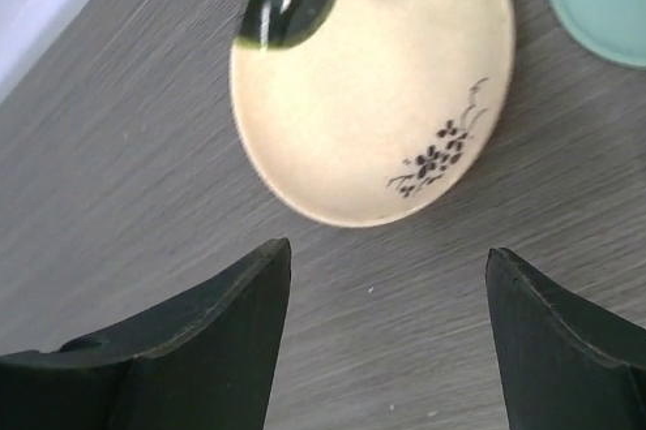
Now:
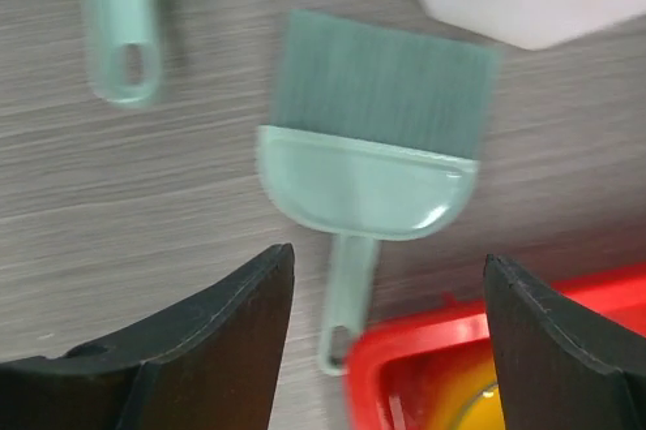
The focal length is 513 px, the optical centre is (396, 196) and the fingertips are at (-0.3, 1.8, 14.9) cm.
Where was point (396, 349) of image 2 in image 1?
out of view
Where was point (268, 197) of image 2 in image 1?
[585, 50]
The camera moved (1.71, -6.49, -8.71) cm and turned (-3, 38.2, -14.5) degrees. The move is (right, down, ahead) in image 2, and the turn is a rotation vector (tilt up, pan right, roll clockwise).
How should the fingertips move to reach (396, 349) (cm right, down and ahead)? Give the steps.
In image 1: out of view, so can't triangulate
Depth by eye ~ 21.6 cm
Right of the camera = (x - centre x) * depth / focal length = (396 - 396) * 21.6 / 513 = 0.0 cm
Down from the camera = (y - centre y) * depth / focal length = (349 - 196) * 21.6 / 513 = 6.4 cm
From the fingertips = (right, down, depth) - fingertips = (0.0, 6.4, 21.6) - (-0.3, 1.8, 14.9) = (0.3, 4.6, 6.7) cm
Between the fingers? no
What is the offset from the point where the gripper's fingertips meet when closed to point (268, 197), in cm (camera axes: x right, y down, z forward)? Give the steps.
In image 1: (585, 50)
Lens distortion: small
Corrected for the turn = (585, 50) rotated by (3, -38.2, 14.5) degrees = (268, 33)
Shift in y = 33 - 197 = -164 px
Pixels from centre = 33 - 196 = -163 px
Depth = (focal length * move down - pixels from centre * move ahead) / shift = (513 * (-6.49) - (-163) * (-8.71)) / (-164) = (-3329.37 - 1419.73) / (-164) = -4749.1 / (-164) = 29.0 cm
Right of the camera = (x - centre x) * depth / focal length = (268 - 396) * 29.0 / 513 = -7.2 cm
Down from the camera = (y - centre y) * depth / focal length = (197 - 196) * 29.0 / 513 = 0.1 cm
From the fingertips = (right, down, depth) - fingertips = (-7.2, 0.1, 29.0) - (-0.3, 1.8, 14.9) = (-6.9, -1.7, 14.1) cm
Between the fingers? no
